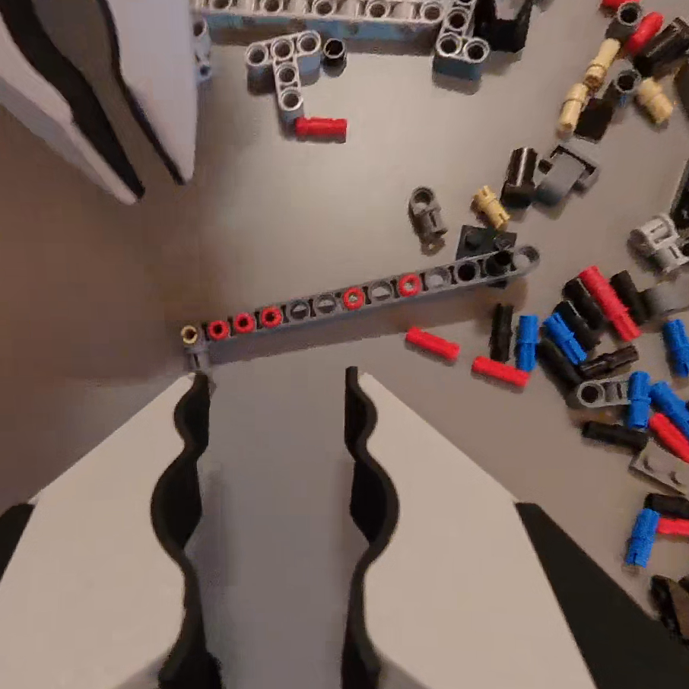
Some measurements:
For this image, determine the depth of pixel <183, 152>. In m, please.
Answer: 0.143
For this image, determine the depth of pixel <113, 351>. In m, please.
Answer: 0.188
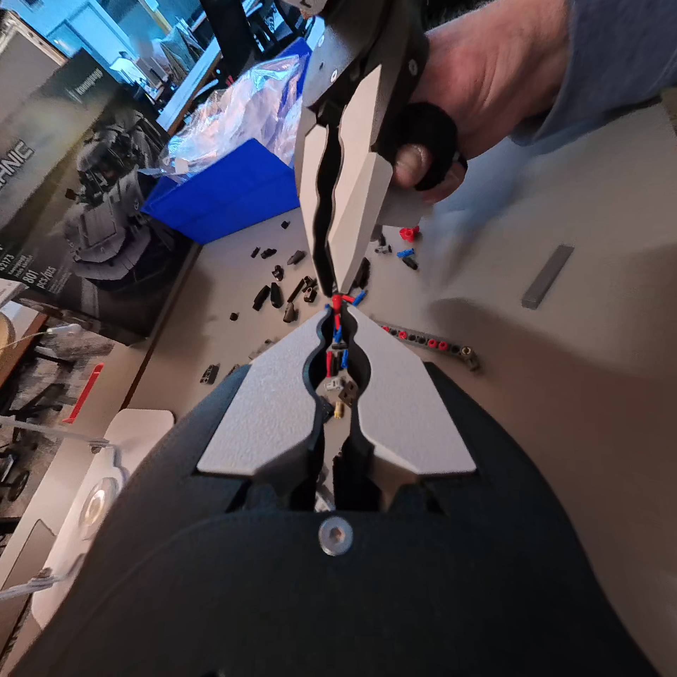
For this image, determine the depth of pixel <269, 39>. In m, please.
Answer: 2.383
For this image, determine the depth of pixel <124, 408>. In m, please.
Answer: 0.410
